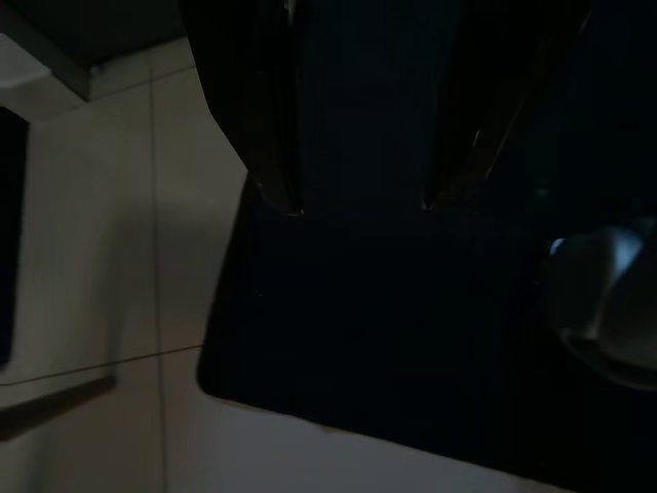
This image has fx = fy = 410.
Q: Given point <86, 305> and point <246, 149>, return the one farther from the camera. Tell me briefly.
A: That would be point <86, 305>.
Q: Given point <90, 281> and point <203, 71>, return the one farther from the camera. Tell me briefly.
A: That would be point <90, 281>.
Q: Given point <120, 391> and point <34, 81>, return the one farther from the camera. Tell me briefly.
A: That would be point <34, 81>.
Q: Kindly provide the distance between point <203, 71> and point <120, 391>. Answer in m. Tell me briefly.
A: The distance is about 0.782 meters.
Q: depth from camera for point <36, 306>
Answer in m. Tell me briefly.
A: 0.803 meters or so.
